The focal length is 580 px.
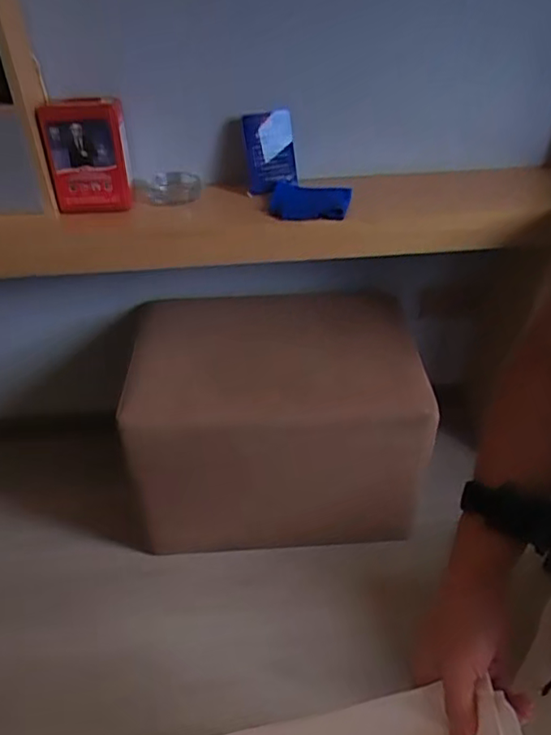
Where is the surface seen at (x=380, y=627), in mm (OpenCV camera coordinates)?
(218, 542, 1212)

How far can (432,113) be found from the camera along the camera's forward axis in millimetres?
1339

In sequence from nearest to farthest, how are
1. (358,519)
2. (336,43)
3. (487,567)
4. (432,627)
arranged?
(487,567)
(336,43)
(432,627)
(358,519)

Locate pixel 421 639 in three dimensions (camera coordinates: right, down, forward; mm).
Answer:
(298, 555, 1186)

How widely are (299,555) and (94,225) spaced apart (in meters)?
0.855

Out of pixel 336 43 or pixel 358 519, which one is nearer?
pixel 336 43

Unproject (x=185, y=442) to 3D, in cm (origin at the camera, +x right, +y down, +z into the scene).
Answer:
(-17.3, 14.3, 111.7)

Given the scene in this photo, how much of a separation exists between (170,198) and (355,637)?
0.977m

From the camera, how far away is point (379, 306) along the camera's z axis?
1.410 m

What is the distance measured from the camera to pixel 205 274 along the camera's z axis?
1.319 m

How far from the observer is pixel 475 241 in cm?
114.7

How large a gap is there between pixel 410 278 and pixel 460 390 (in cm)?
40.8

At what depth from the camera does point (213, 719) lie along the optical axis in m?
1.122

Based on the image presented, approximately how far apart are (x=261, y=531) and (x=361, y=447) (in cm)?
32.3

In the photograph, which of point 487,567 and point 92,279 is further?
point 92,279

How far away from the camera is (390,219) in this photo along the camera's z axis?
1.142 metres

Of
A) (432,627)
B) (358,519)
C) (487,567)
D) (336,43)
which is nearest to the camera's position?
(487,567)

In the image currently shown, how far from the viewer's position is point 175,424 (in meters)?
1.092

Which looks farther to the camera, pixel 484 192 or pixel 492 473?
pixel 484 192

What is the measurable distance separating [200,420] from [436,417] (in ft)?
1.516

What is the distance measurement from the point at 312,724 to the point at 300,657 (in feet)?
2.717

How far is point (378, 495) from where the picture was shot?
1295 mm

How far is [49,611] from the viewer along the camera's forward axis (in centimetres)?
131.0
